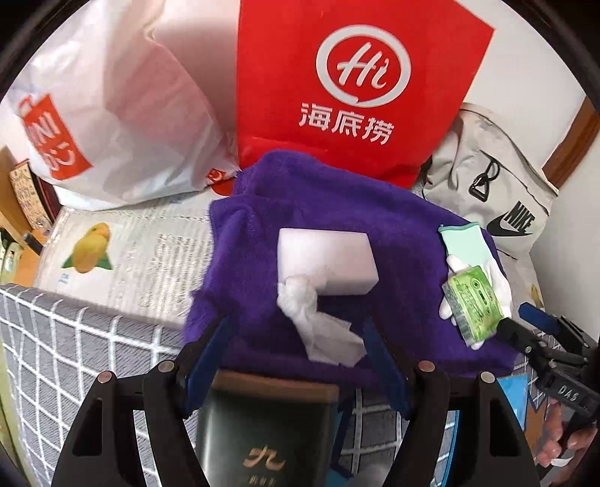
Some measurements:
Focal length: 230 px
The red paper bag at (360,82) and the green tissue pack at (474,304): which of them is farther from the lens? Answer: The green tissue pack lies farther out.
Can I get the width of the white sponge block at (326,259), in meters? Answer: 0.054 meters
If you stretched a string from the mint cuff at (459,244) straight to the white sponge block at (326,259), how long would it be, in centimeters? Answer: It comes to 19.2 centimeters.
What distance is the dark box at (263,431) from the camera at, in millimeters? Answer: Estimated at 96 millimeters.
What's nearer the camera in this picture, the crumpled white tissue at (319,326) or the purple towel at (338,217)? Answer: Pretty sure it's the crumpled white tissue.
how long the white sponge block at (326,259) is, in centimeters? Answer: close to 8.1 centimeters
